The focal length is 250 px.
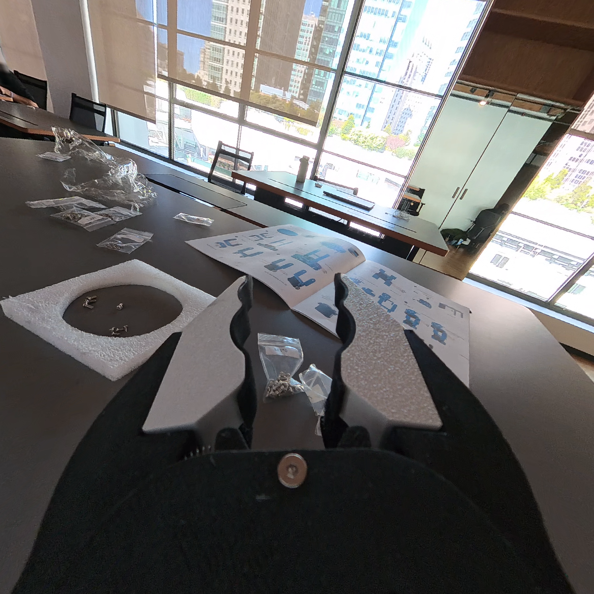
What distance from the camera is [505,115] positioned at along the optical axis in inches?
81.89

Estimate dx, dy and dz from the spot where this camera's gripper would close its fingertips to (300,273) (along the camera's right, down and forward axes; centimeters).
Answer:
(0.7, -2.1, 21.5)

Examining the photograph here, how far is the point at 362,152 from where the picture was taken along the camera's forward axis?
3.135 metres

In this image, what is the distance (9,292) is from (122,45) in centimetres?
537.9

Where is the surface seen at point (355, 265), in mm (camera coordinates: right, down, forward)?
(114, -61, 486)

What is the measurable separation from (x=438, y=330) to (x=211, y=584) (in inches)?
15.26

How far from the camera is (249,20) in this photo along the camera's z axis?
297.4 centimetres

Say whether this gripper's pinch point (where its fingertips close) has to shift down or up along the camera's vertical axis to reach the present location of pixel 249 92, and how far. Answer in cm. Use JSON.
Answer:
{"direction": "up", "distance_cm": 270.3}

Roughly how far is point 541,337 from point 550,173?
10.986 ft

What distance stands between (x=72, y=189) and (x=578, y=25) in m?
3.226

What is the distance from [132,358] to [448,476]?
19.8cm

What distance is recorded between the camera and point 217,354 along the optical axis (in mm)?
82

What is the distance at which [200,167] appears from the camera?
13.352 ft

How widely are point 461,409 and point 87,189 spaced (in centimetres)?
58.8

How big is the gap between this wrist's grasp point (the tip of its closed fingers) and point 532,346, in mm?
458

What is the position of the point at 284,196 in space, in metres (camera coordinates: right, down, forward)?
(-0.066, -0.543, 1.343)

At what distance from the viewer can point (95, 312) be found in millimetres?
222

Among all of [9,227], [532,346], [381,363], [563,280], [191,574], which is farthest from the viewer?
[563,280]

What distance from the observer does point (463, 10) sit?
231.9 centimetres

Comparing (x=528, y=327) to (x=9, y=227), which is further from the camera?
(x=528, y=327)

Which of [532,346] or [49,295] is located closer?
[49,295]

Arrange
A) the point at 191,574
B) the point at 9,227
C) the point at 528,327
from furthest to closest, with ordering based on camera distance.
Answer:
the point at 528,327, the point at 9,227, the point at 191,574

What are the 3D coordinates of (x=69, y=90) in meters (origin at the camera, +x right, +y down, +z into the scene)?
(-3.582, -3.251, 3.918)

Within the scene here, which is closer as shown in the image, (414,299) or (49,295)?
(49,295)

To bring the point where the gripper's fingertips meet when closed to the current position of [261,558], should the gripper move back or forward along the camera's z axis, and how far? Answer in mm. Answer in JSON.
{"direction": "back", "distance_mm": 113}

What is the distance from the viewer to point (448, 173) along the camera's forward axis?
2369 millimetres

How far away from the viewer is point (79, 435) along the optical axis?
0.145 meters
